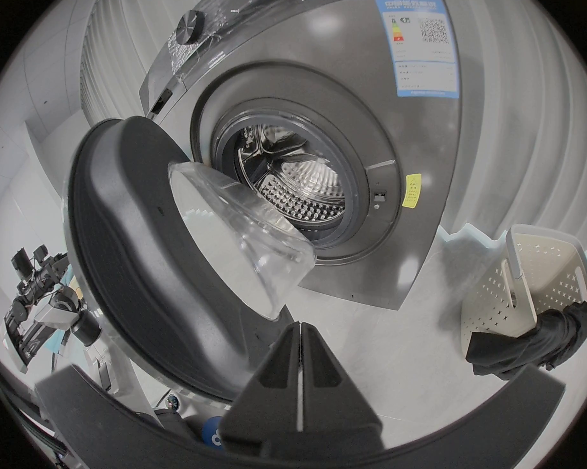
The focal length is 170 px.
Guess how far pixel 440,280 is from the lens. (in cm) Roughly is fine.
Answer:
50 centimeters
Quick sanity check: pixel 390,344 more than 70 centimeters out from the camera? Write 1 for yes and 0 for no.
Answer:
0
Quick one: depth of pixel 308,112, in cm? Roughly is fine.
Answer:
19 centimeters
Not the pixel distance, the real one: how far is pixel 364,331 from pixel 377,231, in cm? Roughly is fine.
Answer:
41 centimeters
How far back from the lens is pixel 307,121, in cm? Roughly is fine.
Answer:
20 centimeters
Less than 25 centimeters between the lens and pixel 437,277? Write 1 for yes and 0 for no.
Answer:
0
